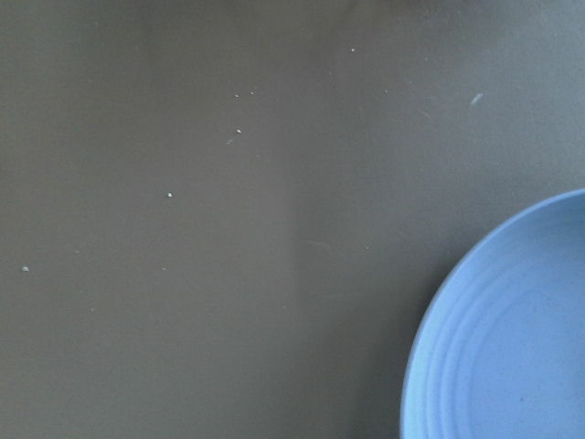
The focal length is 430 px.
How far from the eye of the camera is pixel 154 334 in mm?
214

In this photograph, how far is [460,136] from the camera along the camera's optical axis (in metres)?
0.235

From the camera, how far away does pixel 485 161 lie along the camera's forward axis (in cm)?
23.5

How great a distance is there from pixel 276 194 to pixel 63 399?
147 millimetres

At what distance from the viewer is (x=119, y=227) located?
0.217m

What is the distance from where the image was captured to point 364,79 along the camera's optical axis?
234 mm

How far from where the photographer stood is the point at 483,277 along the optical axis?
0.220 metres

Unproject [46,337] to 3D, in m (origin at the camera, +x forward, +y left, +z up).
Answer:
(0.210, 0.122, -0.057)

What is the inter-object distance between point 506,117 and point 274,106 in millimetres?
130

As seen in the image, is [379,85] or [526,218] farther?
[379,85]

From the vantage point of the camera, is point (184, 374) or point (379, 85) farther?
point (379, 85)

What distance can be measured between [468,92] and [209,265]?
0.561ft

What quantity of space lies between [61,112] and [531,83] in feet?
0.843

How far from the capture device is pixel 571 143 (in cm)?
24.0

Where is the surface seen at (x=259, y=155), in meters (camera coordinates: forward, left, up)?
(0.226, 0.018, 0.036)

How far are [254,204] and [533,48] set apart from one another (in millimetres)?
183

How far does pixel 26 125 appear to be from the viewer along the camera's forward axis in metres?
0.217

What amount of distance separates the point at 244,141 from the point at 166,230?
0.062 m

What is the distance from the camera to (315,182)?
8.93 inches

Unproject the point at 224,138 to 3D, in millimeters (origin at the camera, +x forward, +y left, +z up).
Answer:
(225, 36, 44)
